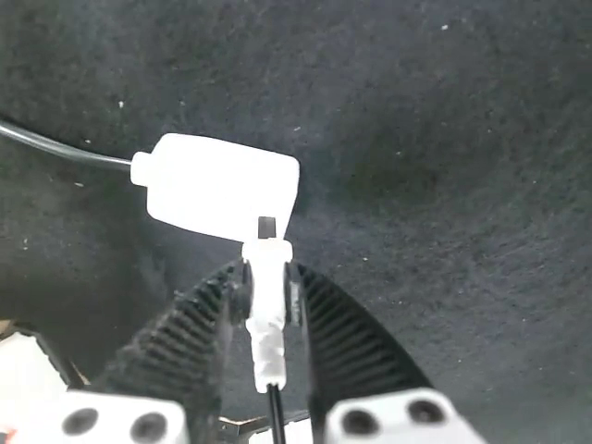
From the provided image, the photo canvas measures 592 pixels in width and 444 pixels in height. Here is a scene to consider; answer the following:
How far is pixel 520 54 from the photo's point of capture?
128 mm

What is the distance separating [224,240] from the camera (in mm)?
176

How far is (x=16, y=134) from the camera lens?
0.147 metres

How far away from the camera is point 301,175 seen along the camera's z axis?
0.156 m

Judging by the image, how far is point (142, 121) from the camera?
144mm

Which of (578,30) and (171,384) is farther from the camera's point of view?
(578,30)

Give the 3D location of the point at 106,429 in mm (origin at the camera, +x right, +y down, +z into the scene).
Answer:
(-32, 37, 72)

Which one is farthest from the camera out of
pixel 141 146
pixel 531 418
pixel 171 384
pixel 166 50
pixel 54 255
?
pixel 531 418

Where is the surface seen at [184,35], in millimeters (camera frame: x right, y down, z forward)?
(-32, -54, 127)

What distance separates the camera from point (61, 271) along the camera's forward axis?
189 mm

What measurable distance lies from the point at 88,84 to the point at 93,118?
1.2 centimetres

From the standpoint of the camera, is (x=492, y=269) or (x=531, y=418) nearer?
(x=492, y=269)

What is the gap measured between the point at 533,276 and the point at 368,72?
12.1cm

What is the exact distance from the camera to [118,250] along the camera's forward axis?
0.592 feet

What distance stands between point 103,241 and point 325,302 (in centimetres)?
11.1

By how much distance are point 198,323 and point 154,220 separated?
79 mm

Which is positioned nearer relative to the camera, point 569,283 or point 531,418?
point 569,283

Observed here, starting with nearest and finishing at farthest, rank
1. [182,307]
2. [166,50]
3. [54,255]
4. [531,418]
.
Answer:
[182,307] < [166,50] < [54,255] < [531,418]

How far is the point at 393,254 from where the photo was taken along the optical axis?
0.179m

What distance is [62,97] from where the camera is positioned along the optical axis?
0.457 feet

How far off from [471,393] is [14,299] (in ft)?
0.812

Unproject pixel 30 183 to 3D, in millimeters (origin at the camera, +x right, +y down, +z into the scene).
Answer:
(-99, -12, 160)

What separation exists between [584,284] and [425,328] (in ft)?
0.237
